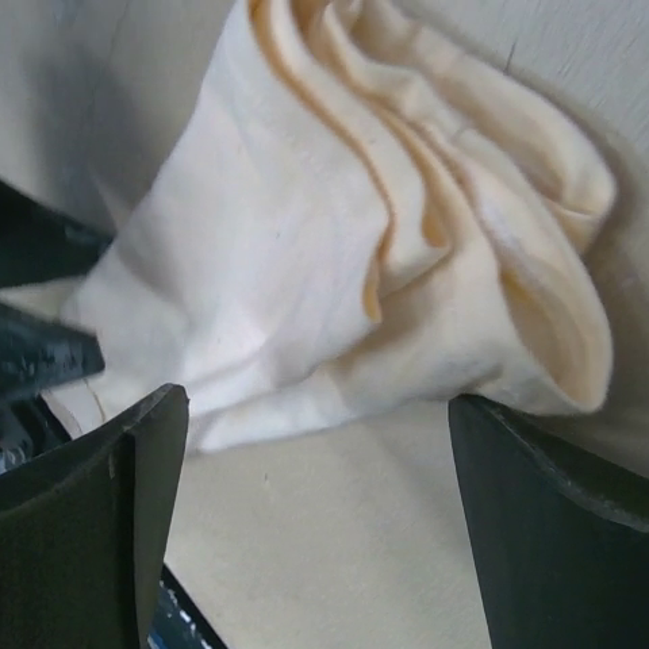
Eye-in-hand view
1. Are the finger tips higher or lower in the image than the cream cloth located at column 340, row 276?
lower
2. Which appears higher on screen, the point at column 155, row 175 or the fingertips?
the point at column 155, row 175
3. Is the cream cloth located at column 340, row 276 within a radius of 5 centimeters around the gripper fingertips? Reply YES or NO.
YES
